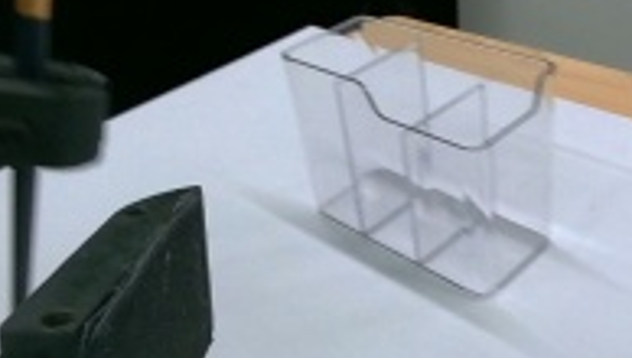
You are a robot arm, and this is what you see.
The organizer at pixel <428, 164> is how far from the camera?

313 millimeters.

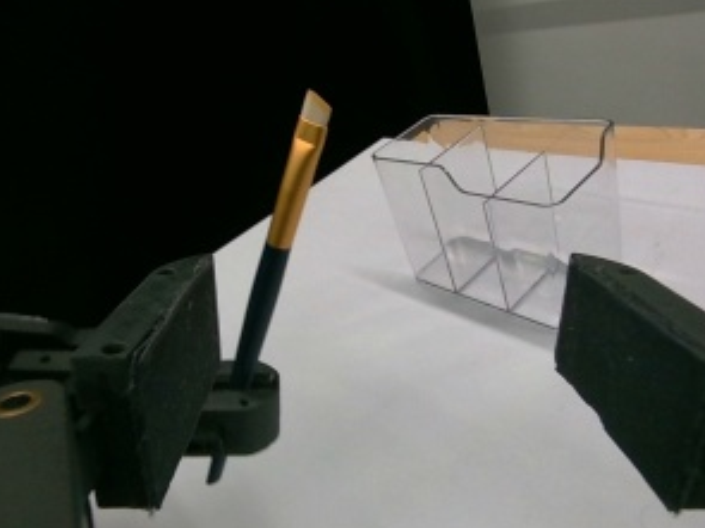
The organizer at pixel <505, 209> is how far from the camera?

266 millimeters.

